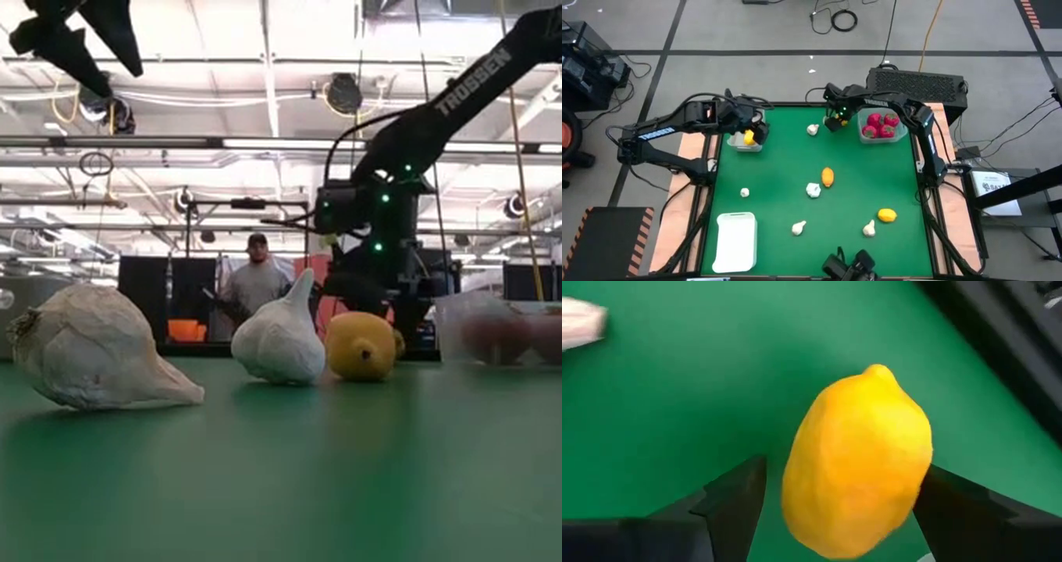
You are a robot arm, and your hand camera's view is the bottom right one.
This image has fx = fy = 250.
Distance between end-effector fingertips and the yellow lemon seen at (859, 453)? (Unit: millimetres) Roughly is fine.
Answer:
~35 mm
